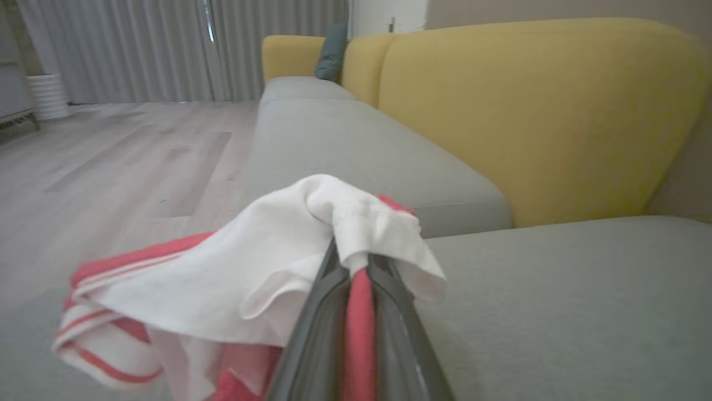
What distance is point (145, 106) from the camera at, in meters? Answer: Estimated at 2.781 m.
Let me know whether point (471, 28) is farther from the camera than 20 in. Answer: Yes
